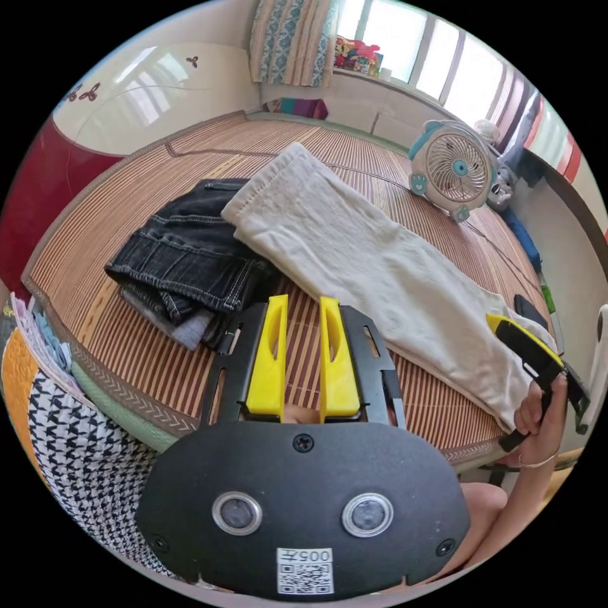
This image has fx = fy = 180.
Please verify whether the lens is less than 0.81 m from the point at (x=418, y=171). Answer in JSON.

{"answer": true}

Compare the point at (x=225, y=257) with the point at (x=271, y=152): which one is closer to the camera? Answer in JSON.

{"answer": "point at (x=225, y=257)"}

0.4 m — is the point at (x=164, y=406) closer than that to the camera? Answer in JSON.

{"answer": true}

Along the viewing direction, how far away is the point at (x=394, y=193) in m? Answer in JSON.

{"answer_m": 0.486}

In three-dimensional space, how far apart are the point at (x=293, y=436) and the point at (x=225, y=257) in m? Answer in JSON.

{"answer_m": 0.237}

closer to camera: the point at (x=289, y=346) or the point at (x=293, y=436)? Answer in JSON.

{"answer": "point at (x=293, y=436)"}

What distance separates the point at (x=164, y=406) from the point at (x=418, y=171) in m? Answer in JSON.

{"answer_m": 0.933}

